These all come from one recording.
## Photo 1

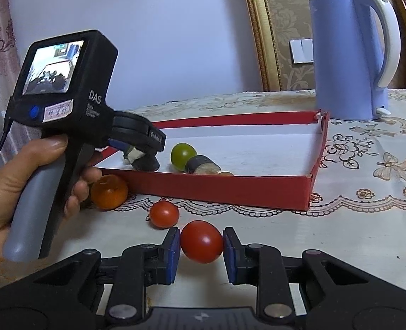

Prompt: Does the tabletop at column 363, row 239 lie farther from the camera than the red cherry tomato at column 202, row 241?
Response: Yes

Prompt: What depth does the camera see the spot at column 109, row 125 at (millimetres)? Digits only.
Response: 212

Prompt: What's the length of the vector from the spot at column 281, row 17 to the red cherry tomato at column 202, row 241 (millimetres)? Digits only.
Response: 961

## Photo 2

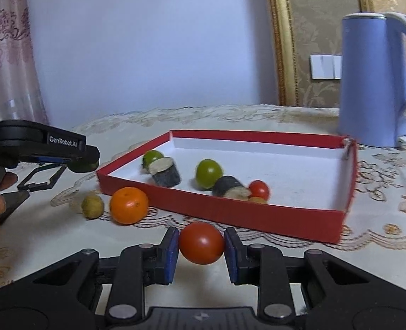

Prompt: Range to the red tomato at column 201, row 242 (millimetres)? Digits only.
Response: 126

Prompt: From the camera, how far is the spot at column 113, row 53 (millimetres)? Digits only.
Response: 1104

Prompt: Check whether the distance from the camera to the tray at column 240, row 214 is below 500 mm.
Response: Yes

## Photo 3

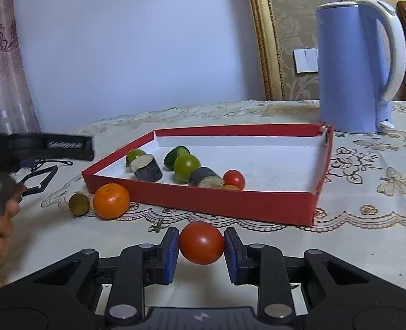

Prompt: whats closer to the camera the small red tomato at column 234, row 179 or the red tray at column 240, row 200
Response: red tray

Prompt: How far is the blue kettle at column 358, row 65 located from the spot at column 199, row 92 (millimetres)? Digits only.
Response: 797

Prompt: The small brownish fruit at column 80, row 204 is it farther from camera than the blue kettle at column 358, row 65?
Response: No

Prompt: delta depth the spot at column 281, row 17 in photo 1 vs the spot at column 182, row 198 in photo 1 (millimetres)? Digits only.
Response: 554

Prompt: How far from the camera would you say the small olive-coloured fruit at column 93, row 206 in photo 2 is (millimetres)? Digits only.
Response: 295

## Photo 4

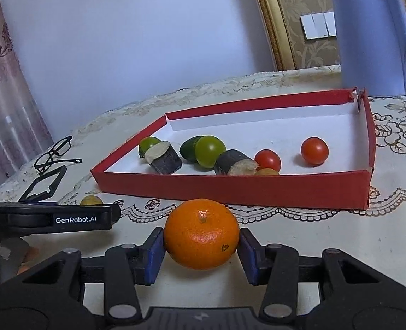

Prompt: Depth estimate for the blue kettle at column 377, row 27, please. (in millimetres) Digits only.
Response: 295

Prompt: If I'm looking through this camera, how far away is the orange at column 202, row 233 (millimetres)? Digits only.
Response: 117

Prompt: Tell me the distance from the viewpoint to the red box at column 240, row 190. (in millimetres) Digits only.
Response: 215

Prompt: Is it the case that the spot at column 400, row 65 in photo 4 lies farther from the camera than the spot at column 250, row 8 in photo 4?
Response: No

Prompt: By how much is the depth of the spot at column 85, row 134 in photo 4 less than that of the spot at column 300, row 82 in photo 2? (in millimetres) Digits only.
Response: 195

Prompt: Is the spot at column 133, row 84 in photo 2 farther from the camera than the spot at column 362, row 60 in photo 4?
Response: Yes

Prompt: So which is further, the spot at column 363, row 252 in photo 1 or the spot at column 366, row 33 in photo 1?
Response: spot at column 366, row 33 in photo 1

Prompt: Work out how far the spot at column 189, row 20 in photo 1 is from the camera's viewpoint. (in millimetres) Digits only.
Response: 984

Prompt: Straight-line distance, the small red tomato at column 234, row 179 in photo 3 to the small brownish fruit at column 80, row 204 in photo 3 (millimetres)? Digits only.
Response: 193

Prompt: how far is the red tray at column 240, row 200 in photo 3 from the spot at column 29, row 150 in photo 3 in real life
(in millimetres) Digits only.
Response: 192

